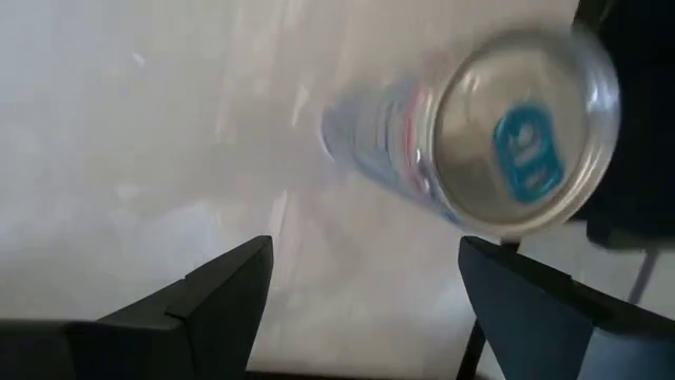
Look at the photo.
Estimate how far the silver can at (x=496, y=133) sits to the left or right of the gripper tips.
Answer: Right by 1.0 inches
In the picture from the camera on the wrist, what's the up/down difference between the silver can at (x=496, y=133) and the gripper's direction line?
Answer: Up by 1.7 inches
